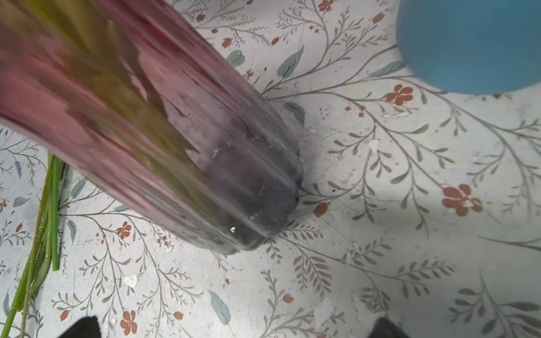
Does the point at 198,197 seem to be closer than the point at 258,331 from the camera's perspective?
Yes

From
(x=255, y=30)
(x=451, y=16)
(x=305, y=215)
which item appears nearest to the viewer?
(x=451, y=16)

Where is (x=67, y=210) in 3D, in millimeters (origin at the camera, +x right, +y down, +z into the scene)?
(-223, 42, 281)

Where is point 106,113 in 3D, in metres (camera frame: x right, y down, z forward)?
(-0.055, -0.017, 0.088)

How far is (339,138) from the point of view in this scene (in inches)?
8.54

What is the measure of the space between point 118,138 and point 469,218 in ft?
0.625

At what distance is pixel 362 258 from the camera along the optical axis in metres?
0.186

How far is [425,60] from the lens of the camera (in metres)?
0.187

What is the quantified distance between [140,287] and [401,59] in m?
0.266

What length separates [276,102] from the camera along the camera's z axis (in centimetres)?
24.5

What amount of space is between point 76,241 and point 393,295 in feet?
0.929

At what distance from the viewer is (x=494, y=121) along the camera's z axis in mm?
192

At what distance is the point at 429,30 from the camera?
17.0cm

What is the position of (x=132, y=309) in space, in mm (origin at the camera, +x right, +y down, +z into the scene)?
(-116, 110, 220)

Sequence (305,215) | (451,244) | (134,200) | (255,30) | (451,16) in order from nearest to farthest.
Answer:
(134,200)
(451,16)
(451,244)
(305,215)
(255,30)

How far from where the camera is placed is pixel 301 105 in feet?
0.774

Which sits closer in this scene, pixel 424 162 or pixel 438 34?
pixel 438 34

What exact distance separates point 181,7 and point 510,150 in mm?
332

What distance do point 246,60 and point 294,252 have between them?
17.2cm

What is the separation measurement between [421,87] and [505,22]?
0.222ft

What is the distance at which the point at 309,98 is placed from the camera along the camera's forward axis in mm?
236

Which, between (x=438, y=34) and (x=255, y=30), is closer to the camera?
(x=438, y=34)

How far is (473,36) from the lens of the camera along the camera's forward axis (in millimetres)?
157
